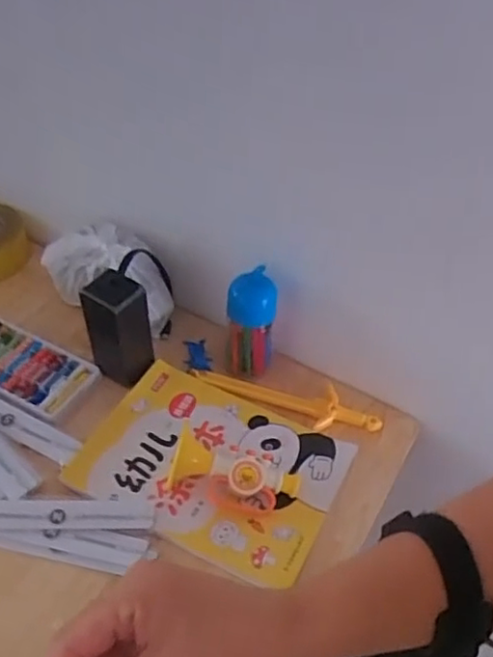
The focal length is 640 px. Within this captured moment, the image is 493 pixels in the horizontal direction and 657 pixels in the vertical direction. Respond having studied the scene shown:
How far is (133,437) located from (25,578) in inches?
6.83

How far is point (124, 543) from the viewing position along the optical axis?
1.955 feet

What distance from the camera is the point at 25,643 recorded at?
53.9 centimetres

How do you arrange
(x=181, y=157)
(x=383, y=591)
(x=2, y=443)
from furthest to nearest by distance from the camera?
1. (x=181, y=157)
2. (x=2, y=443)
3. (x=383, y=591)

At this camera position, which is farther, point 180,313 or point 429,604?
point 180,313

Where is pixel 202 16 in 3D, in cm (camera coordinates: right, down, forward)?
(-3.4, -23.9, 51.9)

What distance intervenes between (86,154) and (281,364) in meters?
0.34

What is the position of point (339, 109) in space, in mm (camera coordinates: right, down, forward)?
(81, -188, 569)

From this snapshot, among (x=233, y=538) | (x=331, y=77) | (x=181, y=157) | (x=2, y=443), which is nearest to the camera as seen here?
(x=331, y=77)

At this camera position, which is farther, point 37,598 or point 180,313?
point 180,313

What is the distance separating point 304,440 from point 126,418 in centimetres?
19.5

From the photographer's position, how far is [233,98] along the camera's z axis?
24.18 inches

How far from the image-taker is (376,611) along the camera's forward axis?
0.31 metres

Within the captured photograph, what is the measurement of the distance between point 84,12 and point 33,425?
401mm

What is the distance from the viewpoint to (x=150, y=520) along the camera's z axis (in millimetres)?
614

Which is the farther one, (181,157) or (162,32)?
(181,157)

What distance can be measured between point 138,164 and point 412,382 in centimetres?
40.6

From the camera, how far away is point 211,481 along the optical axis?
629 millimetres

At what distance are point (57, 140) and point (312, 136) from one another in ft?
1.08

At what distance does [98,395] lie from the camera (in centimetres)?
71.5

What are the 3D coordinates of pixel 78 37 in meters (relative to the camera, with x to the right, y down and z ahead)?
(-0.155, -0.268, 0.624)

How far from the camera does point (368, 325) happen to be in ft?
2.31

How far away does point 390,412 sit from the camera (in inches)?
28.22
